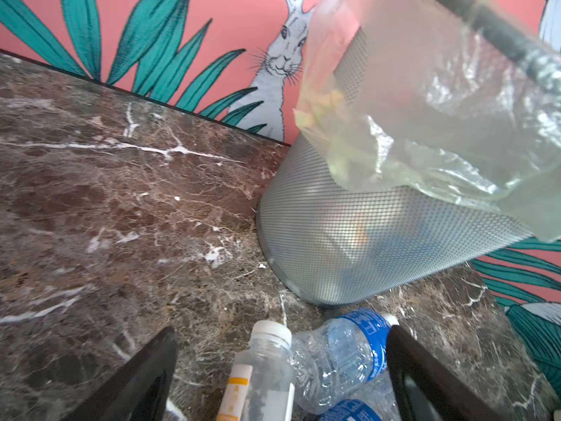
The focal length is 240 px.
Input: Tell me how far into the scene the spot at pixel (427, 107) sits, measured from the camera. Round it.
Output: 13 cm
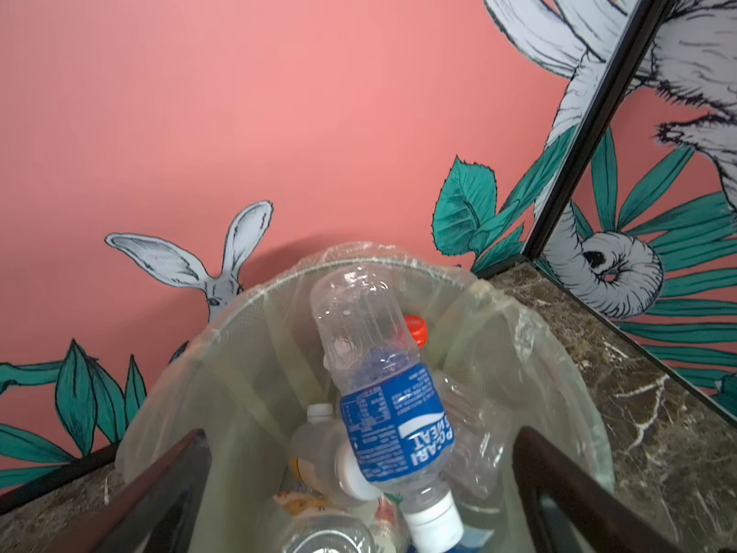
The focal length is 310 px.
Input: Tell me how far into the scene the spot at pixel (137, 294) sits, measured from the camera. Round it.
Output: 35 cm
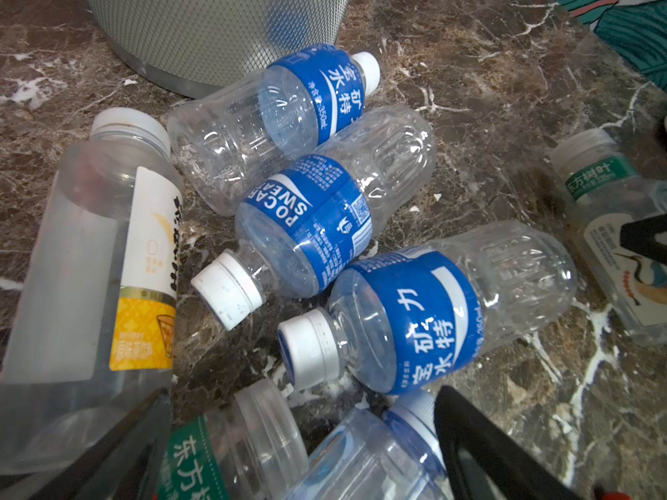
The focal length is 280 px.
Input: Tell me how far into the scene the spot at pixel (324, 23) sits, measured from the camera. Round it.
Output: 21 cm
